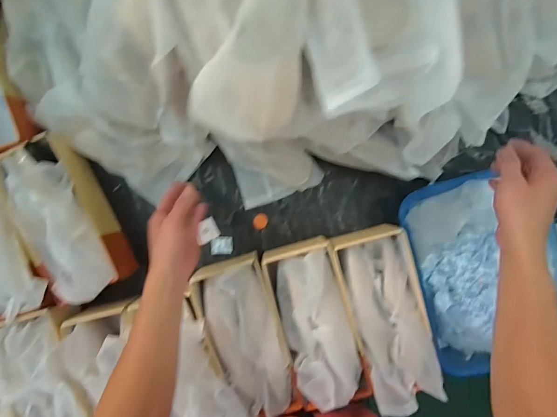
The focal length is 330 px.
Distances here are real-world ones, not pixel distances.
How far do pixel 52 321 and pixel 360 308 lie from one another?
53.9 cm

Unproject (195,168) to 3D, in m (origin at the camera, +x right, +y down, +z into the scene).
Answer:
(-0.156, -0.075, 0.624)

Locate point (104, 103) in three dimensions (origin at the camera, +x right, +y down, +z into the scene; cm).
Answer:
(-27.9, -16.8, 52.6)

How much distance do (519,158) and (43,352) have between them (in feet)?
2.60

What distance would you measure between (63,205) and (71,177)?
0.05 m

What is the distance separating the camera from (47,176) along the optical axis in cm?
52.4

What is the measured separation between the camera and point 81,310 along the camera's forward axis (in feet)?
2.10

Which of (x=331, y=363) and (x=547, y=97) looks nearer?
(x=331, y=363)

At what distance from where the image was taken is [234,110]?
0.35m

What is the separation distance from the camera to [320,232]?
65.4cm

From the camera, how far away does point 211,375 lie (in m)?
0.56

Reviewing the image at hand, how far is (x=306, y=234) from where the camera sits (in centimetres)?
65.6

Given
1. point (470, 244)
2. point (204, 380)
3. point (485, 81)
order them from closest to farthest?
point (485, 81) → point (204, 380) → point (470, 244)

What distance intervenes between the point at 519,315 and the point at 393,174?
0.26 m

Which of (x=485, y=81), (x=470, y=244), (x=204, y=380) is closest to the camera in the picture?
(x=485, y=81)

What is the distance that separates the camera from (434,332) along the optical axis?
0.60 m

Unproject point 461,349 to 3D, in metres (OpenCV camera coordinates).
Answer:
(0.332, 0.258, 0.617)

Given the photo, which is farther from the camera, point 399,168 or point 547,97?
point 547,97

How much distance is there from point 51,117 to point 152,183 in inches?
7.72

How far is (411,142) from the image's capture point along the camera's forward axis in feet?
1.71

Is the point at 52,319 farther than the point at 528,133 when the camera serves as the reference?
No

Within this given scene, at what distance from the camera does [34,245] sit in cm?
55.2

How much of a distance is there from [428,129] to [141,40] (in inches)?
15.37
